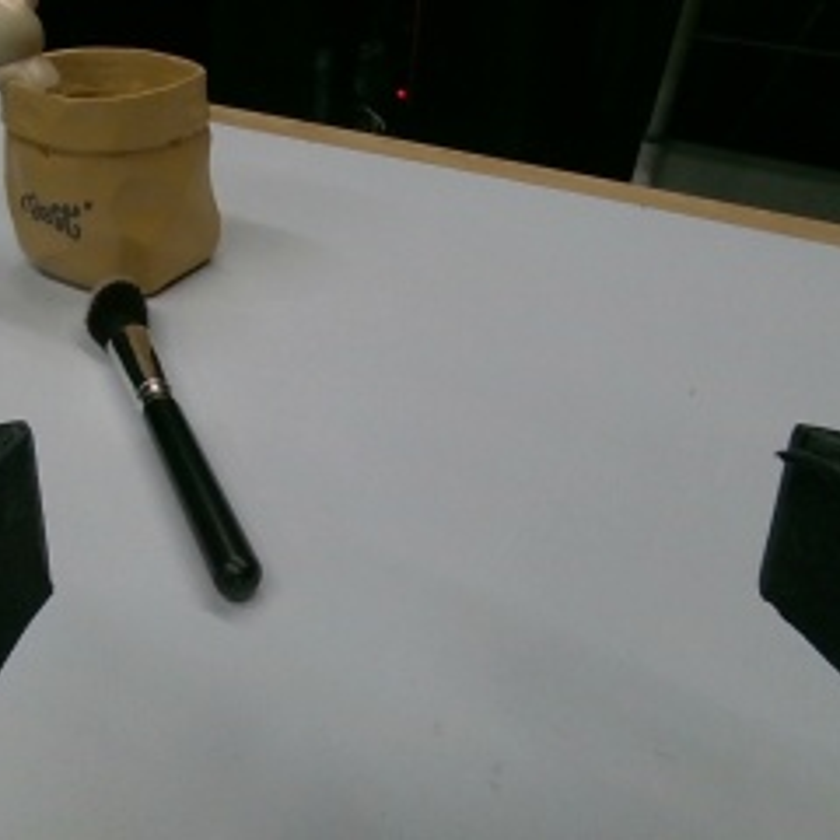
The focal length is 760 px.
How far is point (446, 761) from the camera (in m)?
0.15
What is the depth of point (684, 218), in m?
0.38
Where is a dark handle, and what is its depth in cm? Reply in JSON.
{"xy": [229, 558], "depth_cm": 17.7}
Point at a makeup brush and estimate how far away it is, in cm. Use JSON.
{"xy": [117, 320], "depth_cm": 26.1}
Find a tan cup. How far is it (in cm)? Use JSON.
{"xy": [110, 201], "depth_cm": 27.5}
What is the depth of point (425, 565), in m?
0.19
